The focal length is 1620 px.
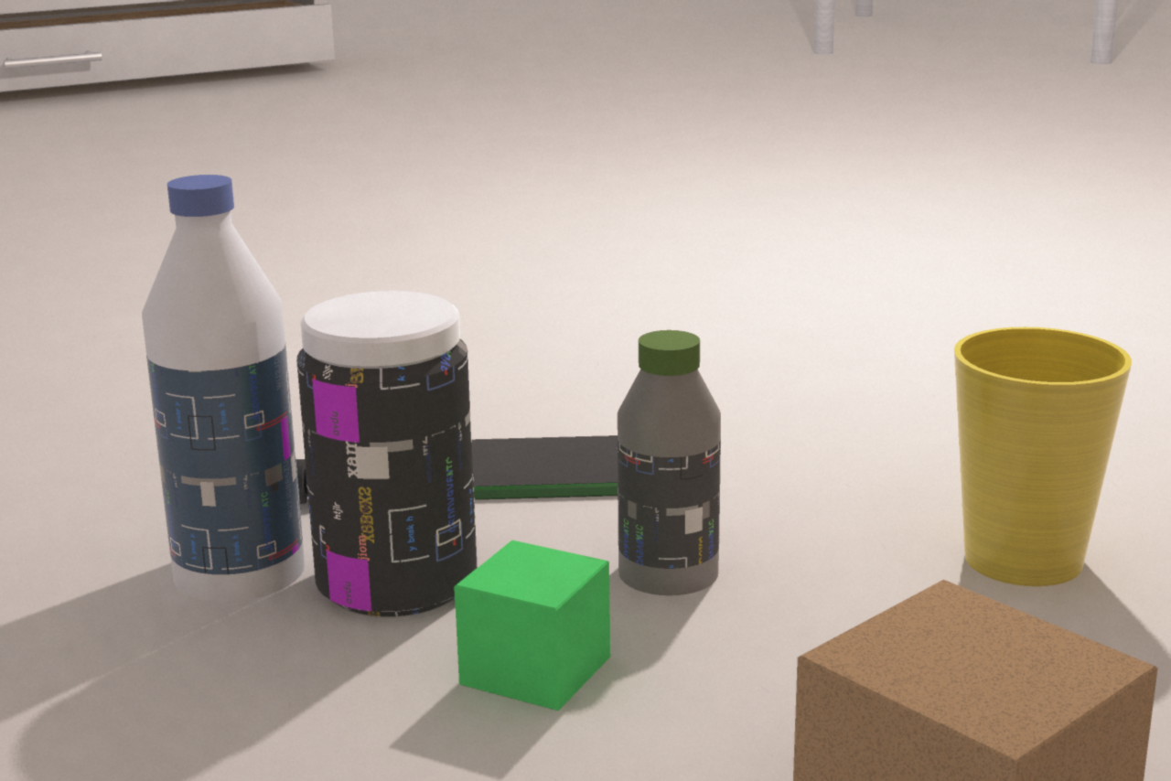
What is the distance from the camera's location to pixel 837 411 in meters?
1.03

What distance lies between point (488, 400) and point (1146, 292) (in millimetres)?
539

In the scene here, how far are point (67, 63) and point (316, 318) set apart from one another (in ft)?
4.63

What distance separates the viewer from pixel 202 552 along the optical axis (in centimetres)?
80.0

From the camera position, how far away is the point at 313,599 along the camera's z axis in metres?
0.81

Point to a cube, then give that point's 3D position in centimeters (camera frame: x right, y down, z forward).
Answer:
[533, 624], at (-2.2, 10.1, 69.9)

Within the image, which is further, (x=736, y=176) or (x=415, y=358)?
(x=736, y=176)

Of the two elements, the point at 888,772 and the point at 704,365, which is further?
the point at 704,365

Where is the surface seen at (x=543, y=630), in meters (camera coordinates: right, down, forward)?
(-0.018, 0.103, 0.698)

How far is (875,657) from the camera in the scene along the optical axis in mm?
586

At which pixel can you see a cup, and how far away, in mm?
(1034, 447), 775 mm

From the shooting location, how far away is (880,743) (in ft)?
1.86

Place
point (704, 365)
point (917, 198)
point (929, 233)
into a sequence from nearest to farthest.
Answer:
point (704, 365), point (929, 233), point (917, 198)

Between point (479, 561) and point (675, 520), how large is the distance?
115 mm

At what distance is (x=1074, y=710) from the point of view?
55.2 centimetres

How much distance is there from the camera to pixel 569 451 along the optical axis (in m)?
0.96

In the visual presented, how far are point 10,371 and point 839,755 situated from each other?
745 mm

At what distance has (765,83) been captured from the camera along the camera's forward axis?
2103 mm

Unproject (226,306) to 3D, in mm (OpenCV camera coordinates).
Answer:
(-168, -39, 761)
